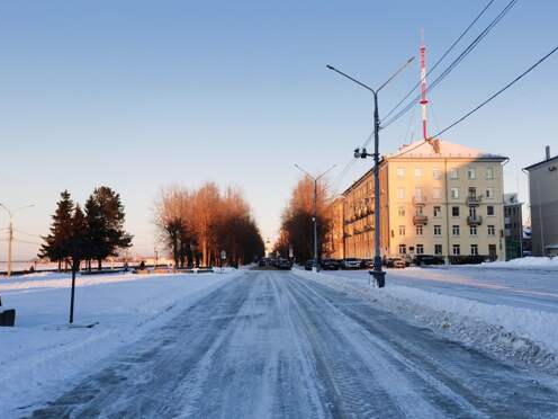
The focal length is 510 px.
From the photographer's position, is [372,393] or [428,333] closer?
[372,393]

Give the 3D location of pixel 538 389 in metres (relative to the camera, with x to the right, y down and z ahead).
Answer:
(3.48, 2.41, 6.80)

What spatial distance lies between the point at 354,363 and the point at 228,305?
37.5 feet

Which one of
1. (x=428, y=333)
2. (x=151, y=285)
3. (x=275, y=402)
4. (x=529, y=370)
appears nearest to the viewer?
(x=275, y=402)

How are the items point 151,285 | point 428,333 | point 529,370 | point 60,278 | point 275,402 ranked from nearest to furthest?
point 275,402 → point 529,370 → point 428,333 → point 151,285 → point 60,278

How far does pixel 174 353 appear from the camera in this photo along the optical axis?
387 inches

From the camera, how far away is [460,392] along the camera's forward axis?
21.9 ft

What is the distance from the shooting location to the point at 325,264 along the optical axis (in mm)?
66163

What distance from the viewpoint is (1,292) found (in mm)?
27465

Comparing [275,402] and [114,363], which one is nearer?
[275,402]

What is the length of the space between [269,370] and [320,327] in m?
5.08

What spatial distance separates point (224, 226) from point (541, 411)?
71.5 metres

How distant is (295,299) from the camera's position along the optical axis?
22.0m

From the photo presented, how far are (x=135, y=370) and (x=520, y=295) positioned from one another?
1744 cm

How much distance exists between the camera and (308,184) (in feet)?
260

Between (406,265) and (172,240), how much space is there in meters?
33.1

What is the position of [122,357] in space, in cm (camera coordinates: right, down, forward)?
(-287, 271, 939)

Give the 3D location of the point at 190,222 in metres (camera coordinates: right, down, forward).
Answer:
(-12.41, 1.83, 72.01)

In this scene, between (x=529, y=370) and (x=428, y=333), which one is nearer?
(x=529, y=370)

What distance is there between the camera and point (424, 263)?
75.4 m

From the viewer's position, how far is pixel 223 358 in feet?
30.0

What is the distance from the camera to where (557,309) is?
15503 millimetres

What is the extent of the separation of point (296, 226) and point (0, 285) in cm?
4778
